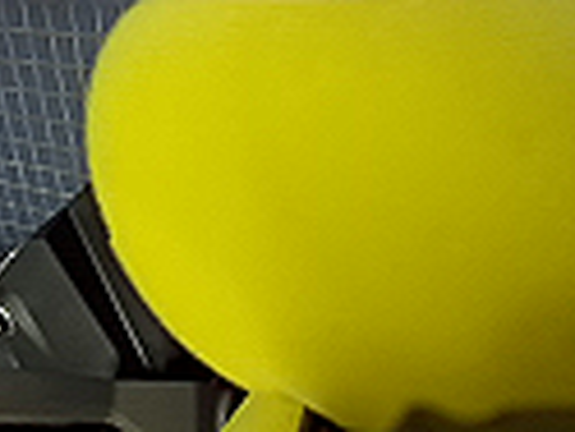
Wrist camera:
Question: What's the z-distance of the point at 66,406 from the camera, in centimeters?
Answer: Approximately 30.3 centimeters.

Question: What's the z-distance of the point at 25,190 from the camera, in centimeters?
Answer: Approximately 88.5 centimeters.

Question: What's the z-distance of the point at 57,282 from the camera, in centimeters?
Answer: Approximately 50.9 centimeters.

Question: What's the z-distance of the point at 135,328 from the camera, in centimeters?
Answer: Approximately 49.6 centimeters.

Question: What's the z-distance of the point at 29,259 from the camera, in centimeters?
Answer: Approximately 52.0 centimeters.

Question: What's the z-distance of the point at 20,190 from the camera, in centimeters?
Answer: Approximately 89.0 centimeters.

